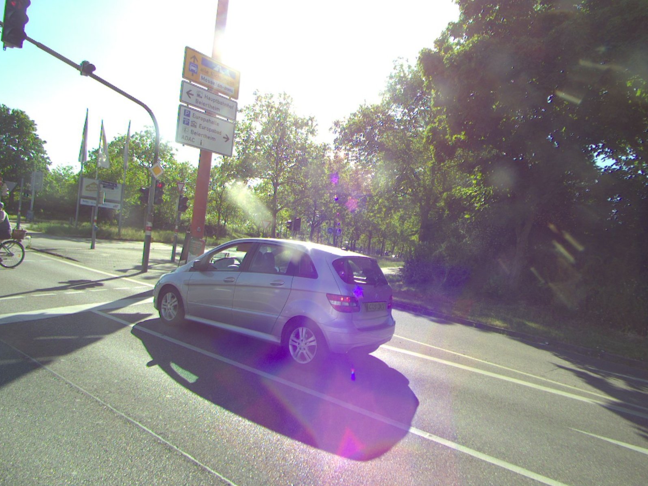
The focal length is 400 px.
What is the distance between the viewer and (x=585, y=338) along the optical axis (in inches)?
392

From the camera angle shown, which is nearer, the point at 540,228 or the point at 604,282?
the point at 604,282

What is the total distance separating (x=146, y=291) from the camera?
10017 millimetres

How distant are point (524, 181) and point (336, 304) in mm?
9100

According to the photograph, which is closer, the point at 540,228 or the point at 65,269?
the point at 65,269

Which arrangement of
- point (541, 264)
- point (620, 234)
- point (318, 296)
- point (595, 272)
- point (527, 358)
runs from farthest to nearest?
point (541, 264) > point (620, 234) > point (595, 272) > point (527, 358) > point (318, 296)

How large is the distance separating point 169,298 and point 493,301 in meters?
11.1

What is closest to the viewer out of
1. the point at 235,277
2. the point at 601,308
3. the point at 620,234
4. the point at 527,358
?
the point at 235,277

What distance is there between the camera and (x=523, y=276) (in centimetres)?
1363

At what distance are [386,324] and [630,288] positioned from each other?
9.62 metres

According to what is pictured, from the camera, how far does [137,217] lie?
77022mm

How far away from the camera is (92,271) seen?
1303 centimetres

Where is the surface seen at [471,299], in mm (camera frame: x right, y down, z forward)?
(5332, 1958, 14165)

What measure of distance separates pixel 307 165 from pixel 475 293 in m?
22.0

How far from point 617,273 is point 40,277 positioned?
53.3 ft

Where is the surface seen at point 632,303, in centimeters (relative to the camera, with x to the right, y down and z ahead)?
(869, 164, 1089)

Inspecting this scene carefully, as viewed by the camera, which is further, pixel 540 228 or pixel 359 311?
pixel 540 228

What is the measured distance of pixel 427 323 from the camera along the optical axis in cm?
1077

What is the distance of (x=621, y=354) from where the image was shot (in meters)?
8.62

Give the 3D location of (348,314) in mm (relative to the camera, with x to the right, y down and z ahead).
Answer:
(304, 855, 4895)

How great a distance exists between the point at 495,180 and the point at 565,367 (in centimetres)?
614

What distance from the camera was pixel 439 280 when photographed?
1650 cm

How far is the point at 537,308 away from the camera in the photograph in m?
12.6
